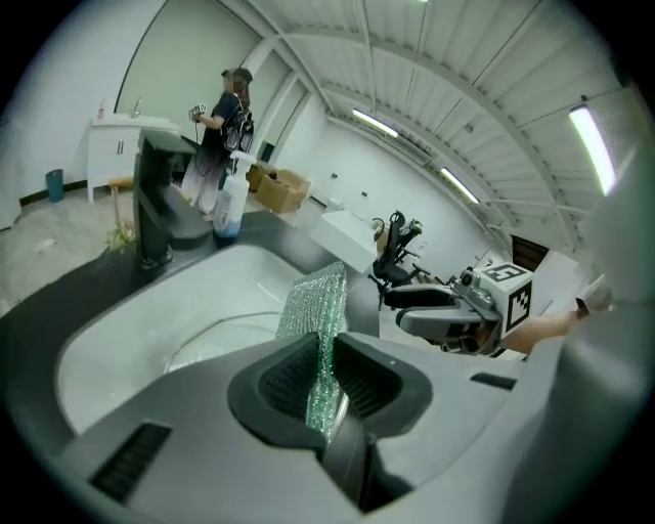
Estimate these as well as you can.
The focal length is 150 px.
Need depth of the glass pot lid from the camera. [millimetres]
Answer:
This photo doesn't show any glass pot lid.
